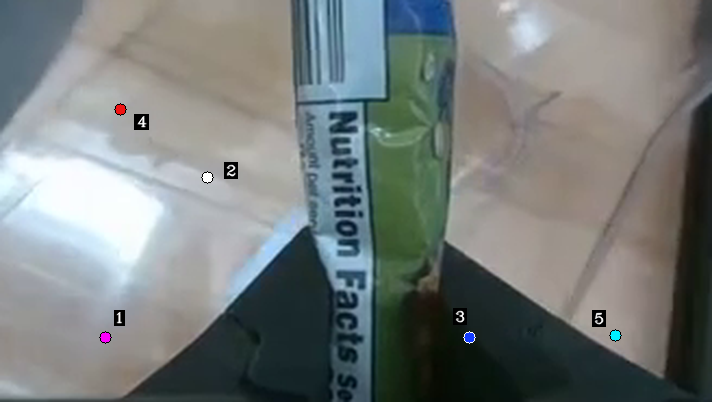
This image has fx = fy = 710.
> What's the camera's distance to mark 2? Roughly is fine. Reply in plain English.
Looks like 10 inches.
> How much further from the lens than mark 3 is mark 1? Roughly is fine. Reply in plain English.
by 6 inches
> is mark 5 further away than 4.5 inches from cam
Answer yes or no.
Yes
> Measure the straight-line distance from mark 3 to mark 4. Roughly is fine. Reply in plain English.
Roughly 8 inches.
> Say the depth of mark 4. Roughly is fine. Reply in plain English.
I'd say 10 inches.
